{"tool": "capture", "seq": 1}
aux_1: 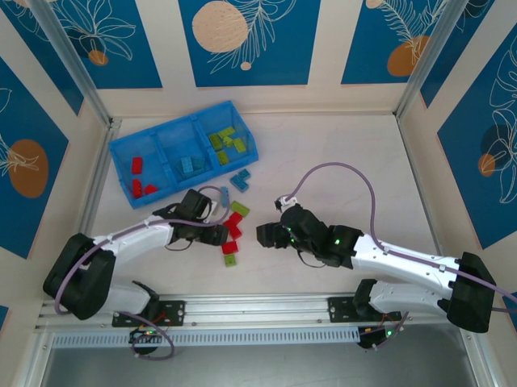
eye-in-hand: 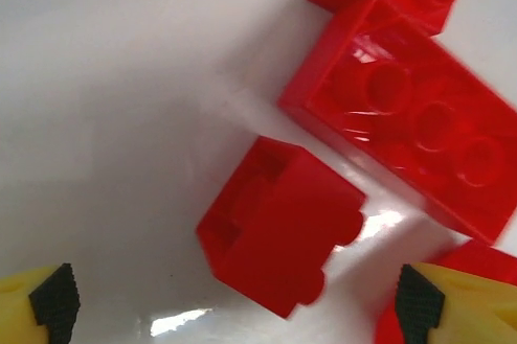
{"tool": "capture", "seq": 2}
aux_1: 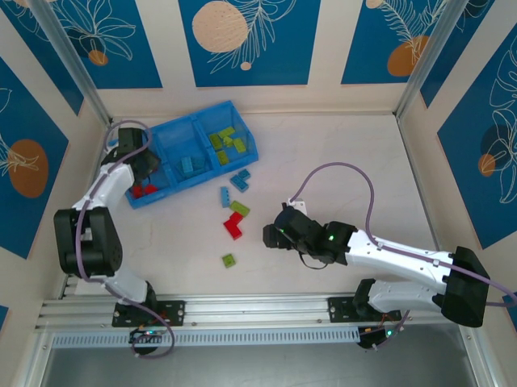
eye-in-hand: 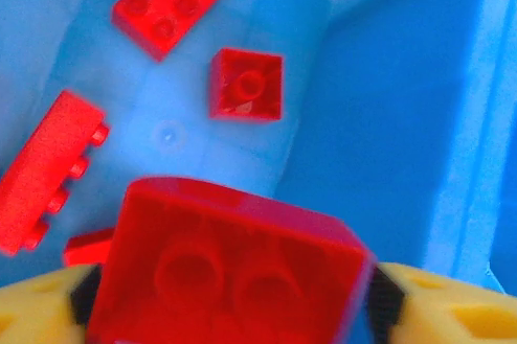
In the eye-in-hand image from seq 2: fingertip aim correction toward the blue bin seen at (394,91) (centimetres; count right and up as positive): [6.0, 2.0]
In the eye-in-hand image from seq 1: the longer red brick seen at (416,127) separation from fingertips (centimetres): 5.6
